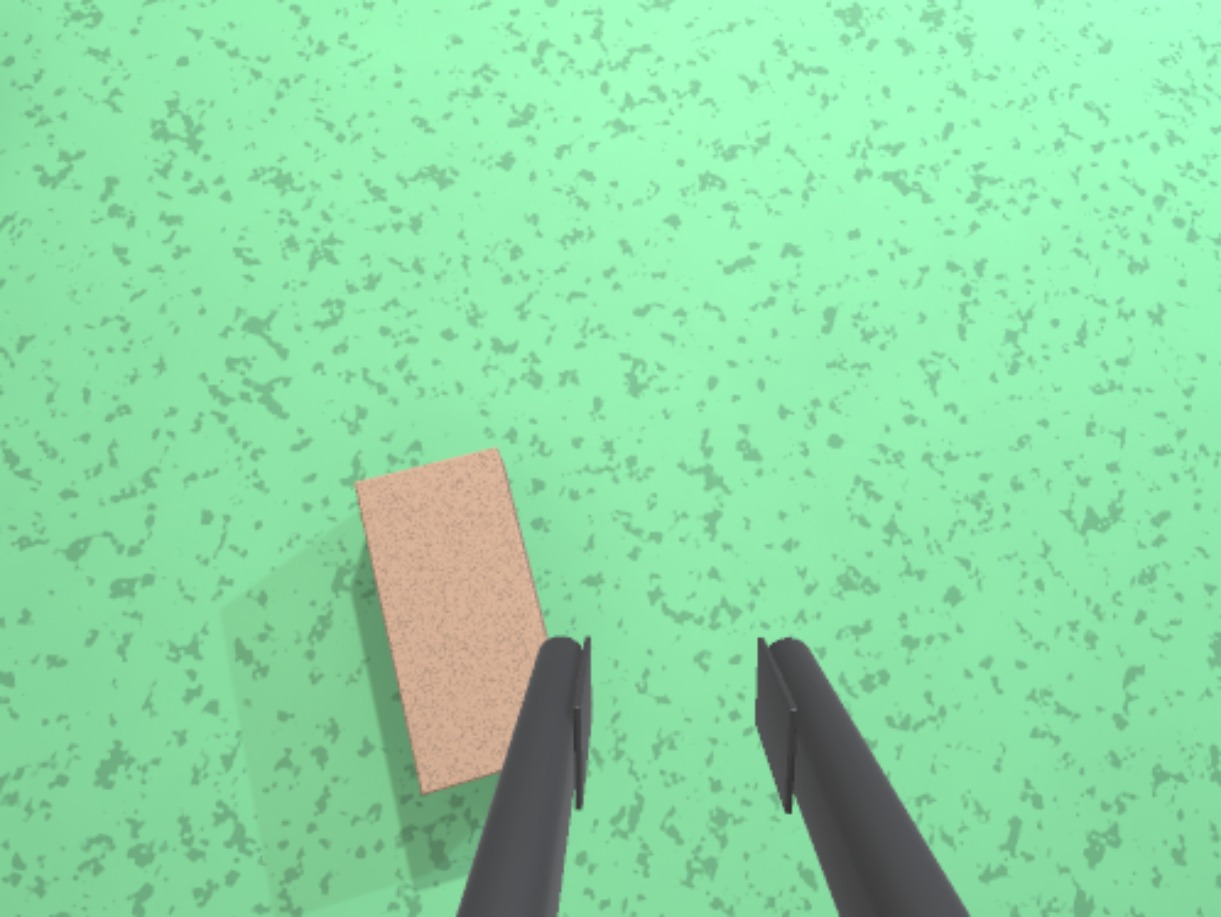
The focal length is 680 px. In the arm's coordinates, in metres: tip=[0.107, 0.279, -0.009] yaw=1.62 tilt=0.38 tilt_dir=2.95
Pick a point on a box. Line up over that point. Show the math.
Box: at (454, 609)
Spot straight below the gripper: (635, 653)
Error right in the picture ≈ -0.061 m
Error up in the picture ≈ 0.016 m
Picture right, in the arm's axes = (cos(yaw), sin(yaw)) = (cos(1.62), sin(1.62)) = (-0.049, 0.999)
Picture up, in the arm's axes = (-sin(yaw), cos(yaw)) = (-0.999, -0.049)
Move = error right × picture right + error up × picture up = -0.061 × (-0.049, 0.999) + 0.016 × (-0.999, -0.049) = (-0.013, -0.062) m
Goal = tip + move = (0.107, 0.279) + (-0.013, -0.062) = (0.094, 0.217) m
Length of the move = √((-0.013)² + (-0.062)²) = 0.063 m
Lined up before the move (within 0.02 m)? 0.063 ≥ 0.02, so no
